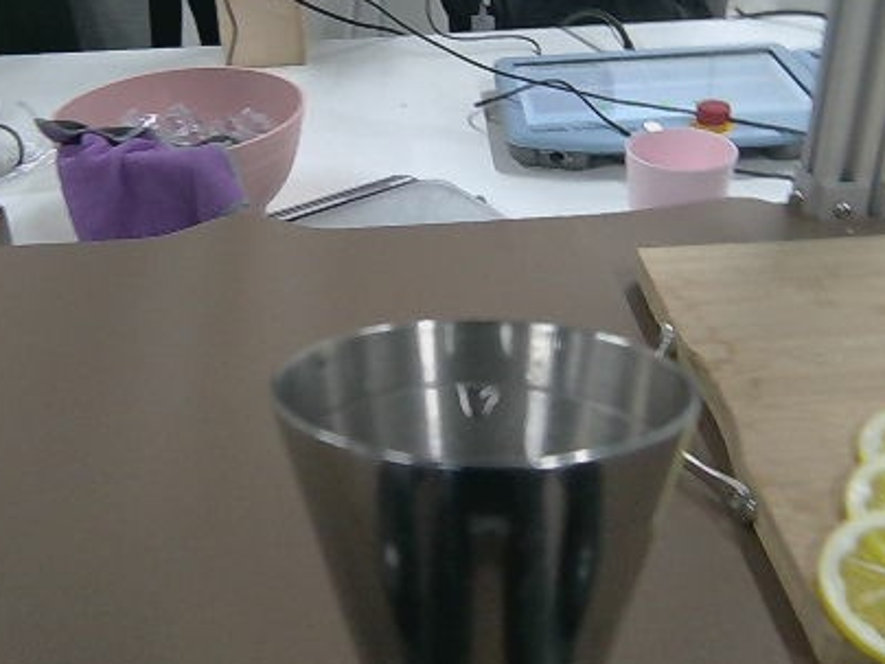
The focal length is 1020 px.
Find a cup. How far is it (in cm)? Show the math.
Position in the image: (675, 165)
Edge pixels: (628, 170), (737, 159)
Size in the image = √((737 − 628)² + (170 − 159)²) = 110 px
True size ≈ 7.7 cm
Distance = focal length × true size / size in the image = 1020 × 7.7 / 110 = 71.4 cm
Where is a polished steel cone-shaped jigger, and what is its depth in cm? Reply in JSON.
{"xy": [485, 465], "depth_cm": 9.4}
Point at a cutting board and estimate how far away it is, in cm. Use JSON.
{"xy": [807, 338], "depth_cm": 44.3}
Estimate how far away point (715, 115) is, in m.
0.867
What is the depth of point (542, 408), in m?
0.134
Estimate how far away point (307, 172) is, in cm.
90.7
